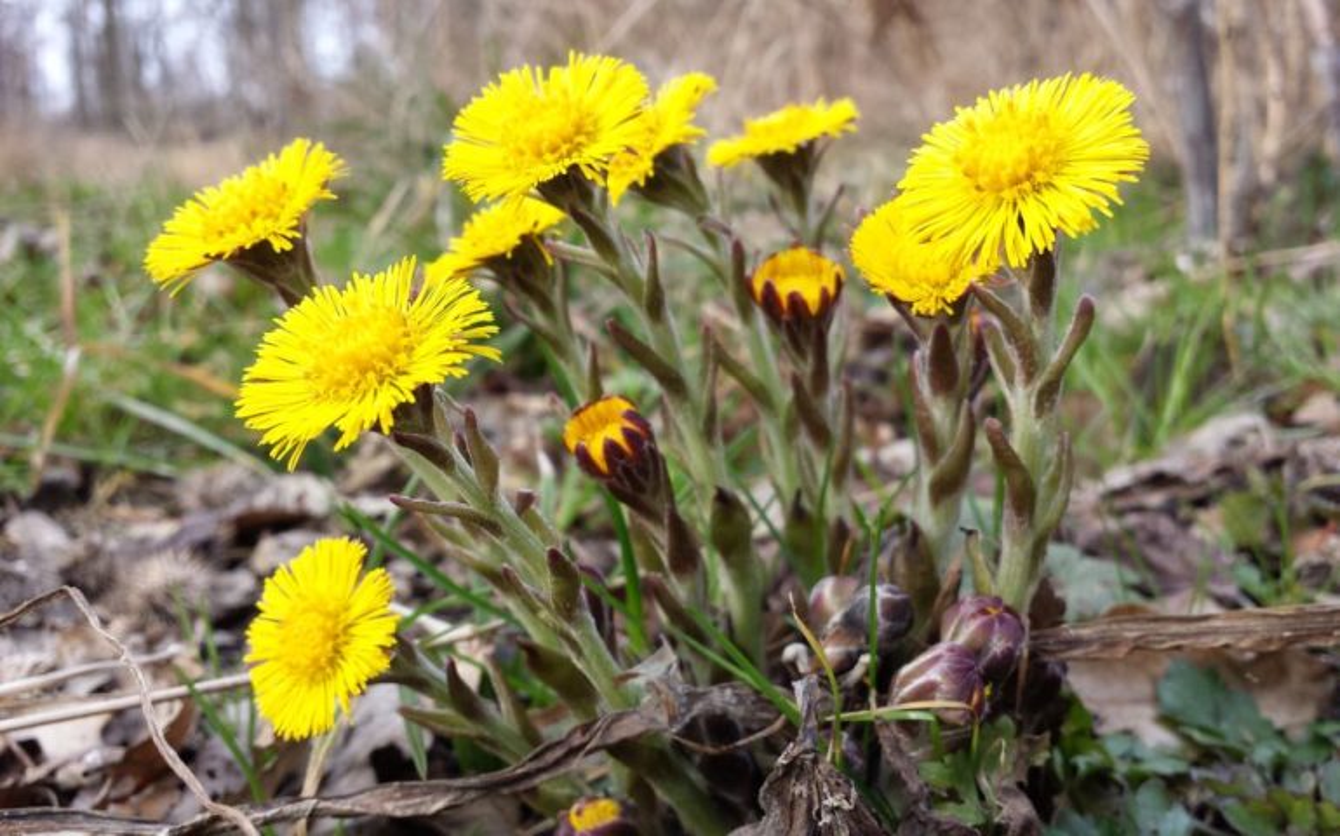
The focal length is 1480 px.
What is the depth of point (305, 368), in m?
0.17
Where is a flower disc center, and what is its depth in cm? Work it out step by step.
Pixel: (1010, 152)
Edge pixels: (959, 166), (1058, 140)
Size in pixels = sqrt((1058 - 959)^2 + (166 - 140)^2) = 102 px
Physical size ≈ 1.2 cm
Distance = focal length * physical size / size in pixels = 1480 * 1.2 / 102 = 17.4 cm
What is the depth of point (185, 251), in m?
0.19
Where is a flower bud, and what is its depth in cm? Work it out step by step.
Pixel: (620, 453)
Edge pixels: (585, 404), (663, 514)
Size in pixels = sqrt((663 - 585)^2 + (514 - 404)^2) = 135 px
Physical size ≈ 1.8 cm
Distance = focal length * physical size / size in pixels = 1480 * 1.8 / 135 = 19.7 cm
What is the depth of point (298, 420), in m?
0.17
